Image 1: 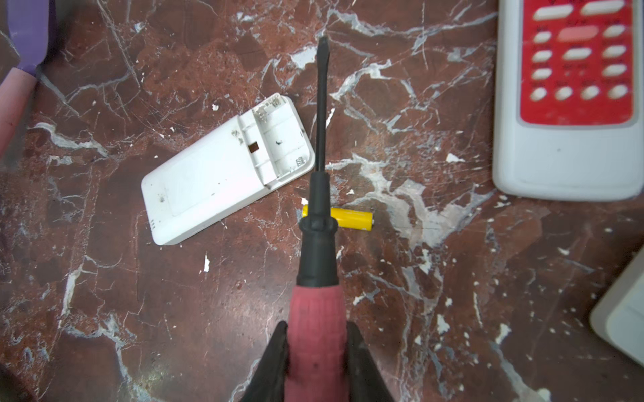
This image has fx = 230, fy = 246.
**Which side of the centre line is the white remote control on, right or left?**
Left.

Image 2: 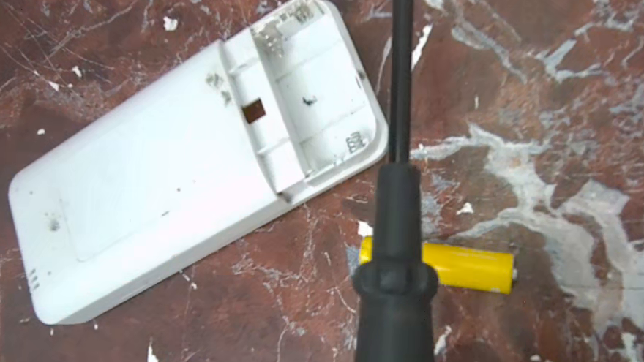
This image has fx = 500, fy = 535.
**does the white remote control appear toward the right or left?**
Left.

